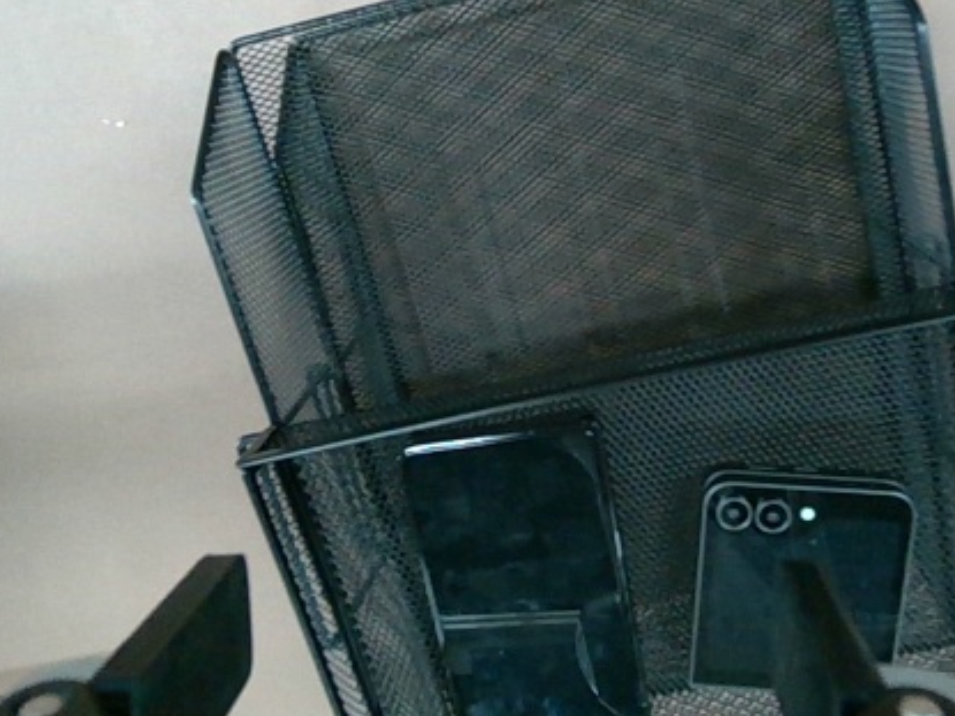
### Suppose the squarish black phone at pixel (742,597) is dragged straight away from the long black slab at pixel (530,627). Which way does it move in the camera's view, left or right?
right

### After turning the image 90 degrees clockwise, is the squarish black phone at pixel (742,597) below or above the long black slab at pixel (530,627)?
below

